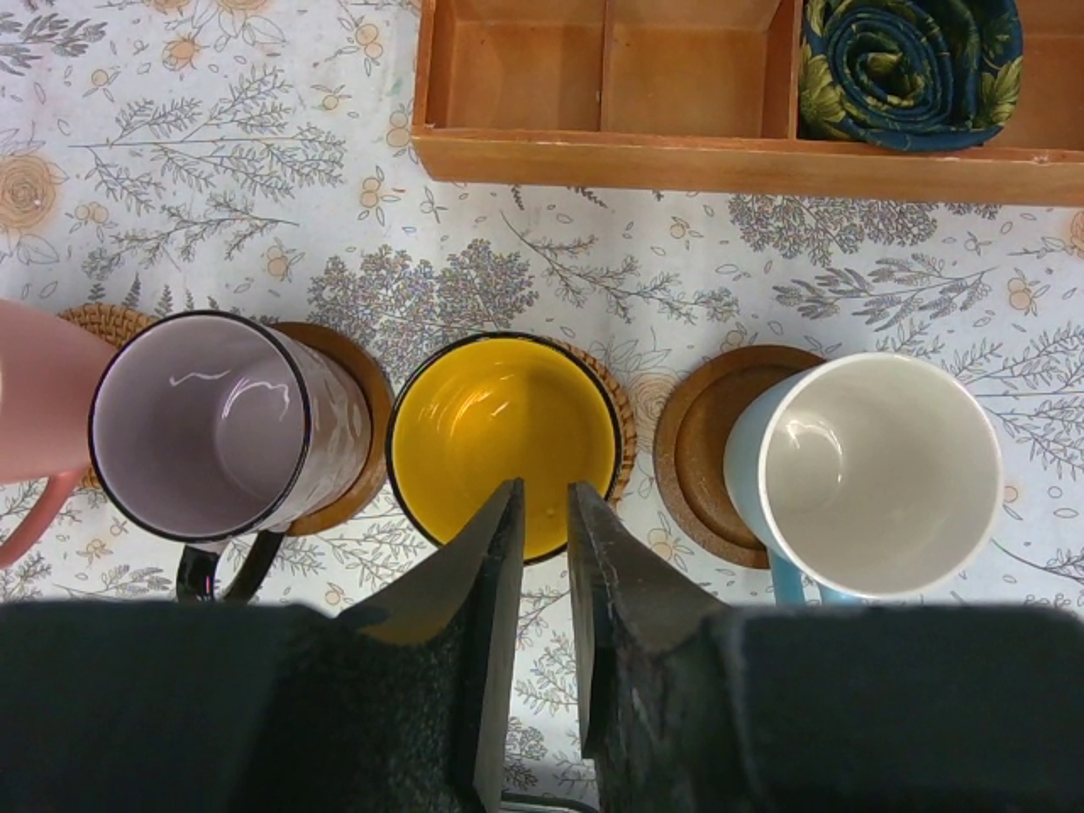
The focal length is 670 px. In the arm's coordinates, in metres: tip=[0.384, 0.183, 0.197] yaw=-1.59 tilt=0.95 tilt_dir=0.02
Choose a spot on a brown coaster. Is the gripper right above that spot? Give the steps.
Brown coaster: pixel (696, 449)
Where the gripper would land: (572, 480)
Offset right in the image ≈ 0.062 m
Offset up in the image ≈ 0.015 m
Image right, in the arm's axes = (cos(yaw), sin(yaw)) = (cos(-1.59), sin(-1.59)) = (-0.019, -1.000)
Image up, in the arm's axes = (-sin(yaw), cos(yaw)) = (1.000, -0.019)
Move = offset right × image right + offset up × image up = 0.062 × (-0.019, -1.000) + 0.015 × (1.000, -0.019) = (0.014, -0.062) m
Target = tip + move = (0.384, 0.183) + (0.014, -0.062) = (0.398, 0.121) m
Length of the move = √(0.014² + (-0.062)²) = 0.064 m
Lined up (within 0.02 m)? 0.064 ≥ 0.02, so no
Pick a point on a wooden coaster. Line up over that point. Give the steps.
Wooden coaster: pixel (376, 393)
Where the gripper would land: (572, 480)
Offset right in the image ≈ -0.098 m
Offset up in the image ≈ 0.044 m
Image right, in the arm's axes = (cos(yaw), sin(yaw)) = (cos(-1.59), sin(-1.59)) = (-0.019, -1.000)
Image up, in the arm's axes = (-sin(yaw), cos(yaw)) = (1.000, -0.019)
Move = offset right × image right + offset up × image up = -0.098 × (-0.019, -1.000) + 0.044 × (1.000, -0.019) = (0.046, 0.097) m
Target = tip + move = (0.384, 0.183) + (0.046, 0.097) = (0.430, 0.280) m
Length of the move = √(0.046² + 0.097²) = 0.107 m
Lined up already (within 0.02 m)? 0.107 ≥ 0.02, so no
